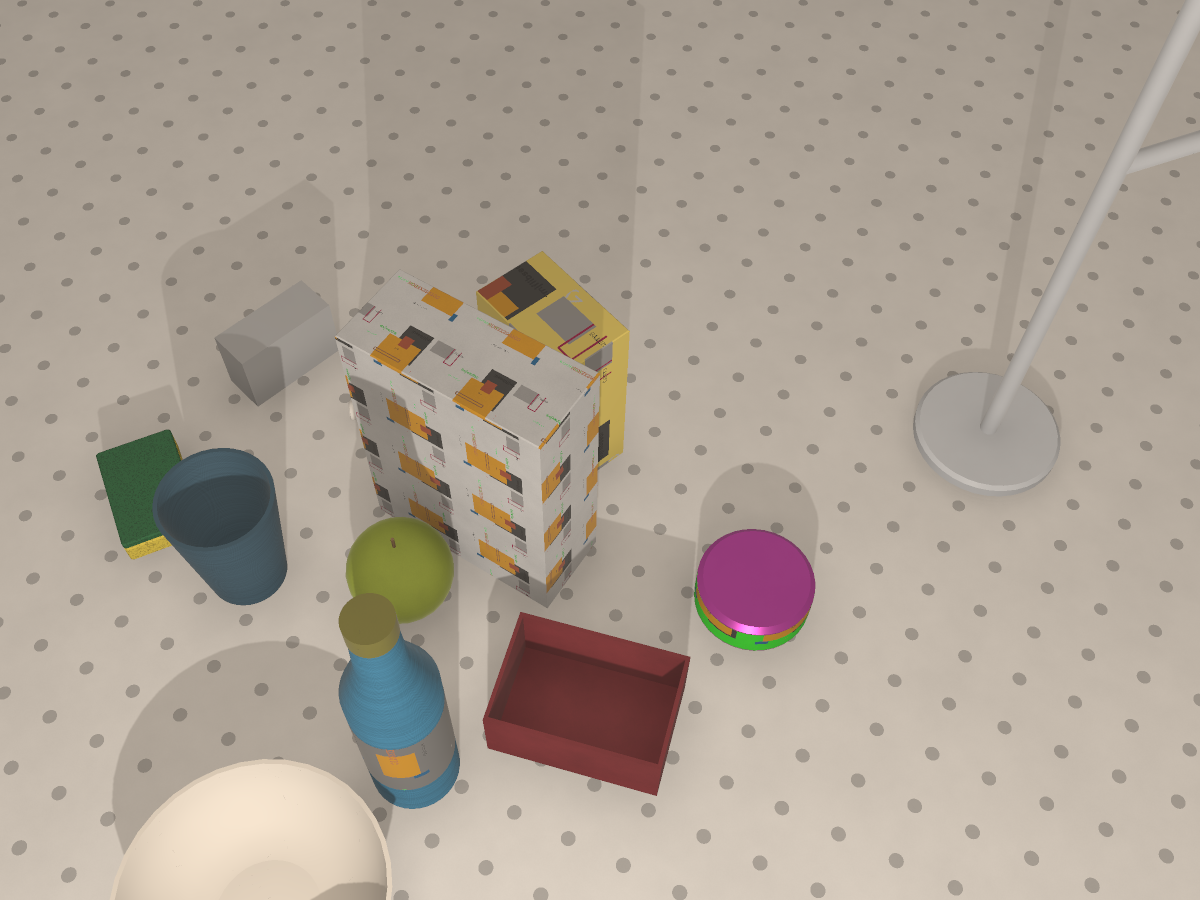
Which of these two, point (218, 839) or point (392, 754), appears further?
point (218, 839)

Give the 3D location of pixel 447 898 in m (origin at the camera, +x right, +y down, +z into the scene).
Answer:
(-0.098, 0.288, 0.796)

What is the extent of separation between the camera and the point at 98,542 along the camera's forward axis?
93.3 cm

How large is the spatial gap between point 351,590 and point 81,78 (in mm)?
667

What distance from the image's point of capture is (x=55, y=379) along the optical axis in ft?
3.330

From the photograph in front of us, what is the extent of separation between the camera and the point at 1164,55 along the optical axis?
67.7cm

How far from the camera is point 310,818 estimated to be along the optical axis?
80.6cm

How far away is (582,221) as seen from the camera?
3.672 feet

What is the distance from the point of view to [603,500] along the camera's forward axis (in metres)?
0.960

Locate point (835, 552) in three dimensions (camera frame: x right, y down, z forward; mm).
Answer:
(178, 78, 938)

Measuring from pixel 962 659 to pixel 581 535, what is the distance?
0.288 m

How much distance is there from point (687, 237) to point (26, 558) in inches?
23.79

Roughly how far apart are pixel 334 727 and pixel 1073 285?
72.4 cm

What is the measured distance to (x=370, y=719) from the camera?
704 mm

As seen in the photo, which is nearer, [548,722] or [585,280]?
[548,722]

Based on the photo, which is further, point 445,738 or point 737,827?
point 737,827

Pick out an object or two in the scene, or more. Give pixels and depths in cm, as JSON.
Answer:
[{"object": "cup", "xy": [220, 515], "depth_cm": 90.3}, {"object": "bottle", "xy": [396, 706], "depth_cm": 69.8}]

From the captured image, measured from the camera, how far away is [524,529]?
826 mm
